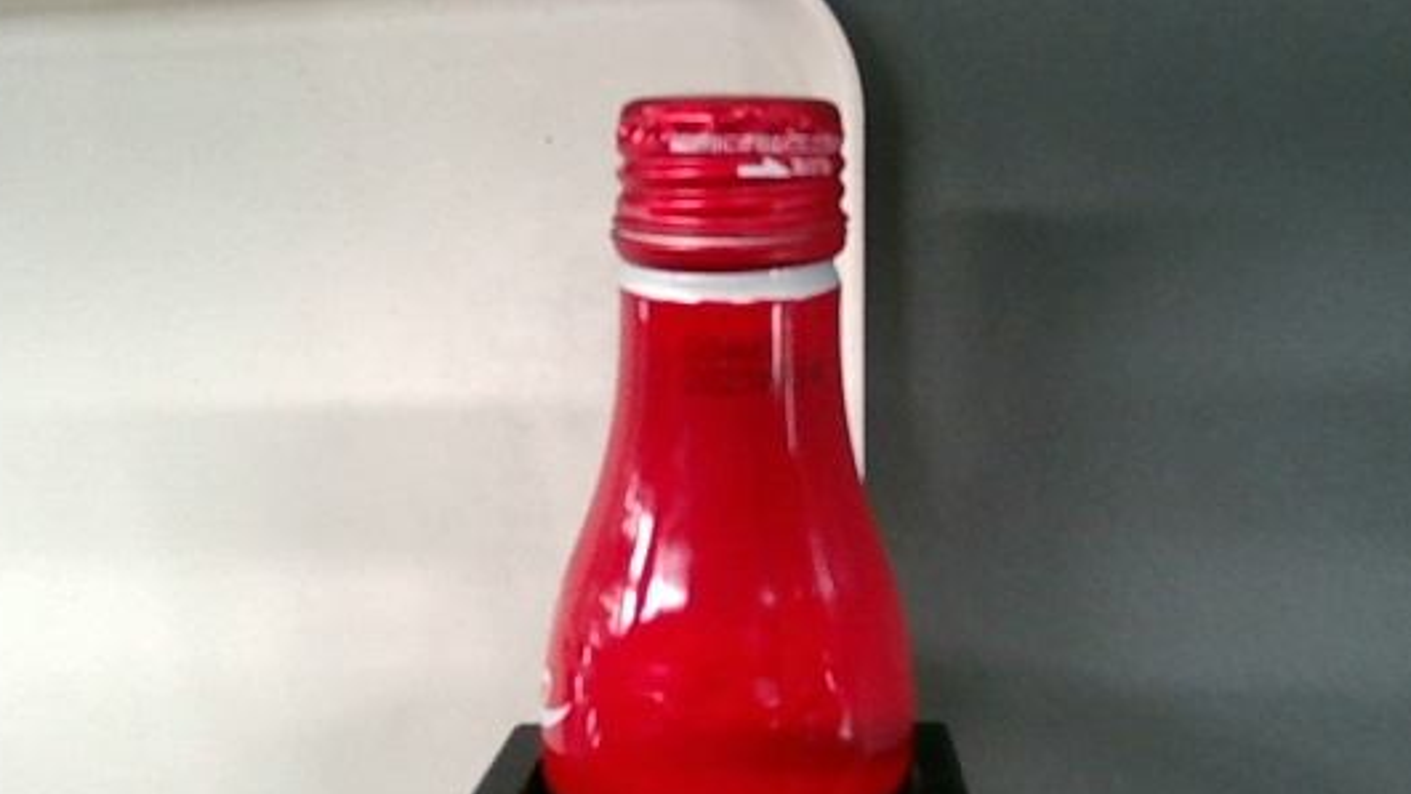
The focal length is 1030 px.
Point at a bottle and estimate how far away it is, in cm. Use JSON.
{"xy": [730, 659], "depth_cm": 11.6}
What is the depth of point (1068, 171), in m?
0.198
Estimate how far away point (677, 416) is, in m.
0.117
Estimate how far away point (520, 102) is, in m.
0.211
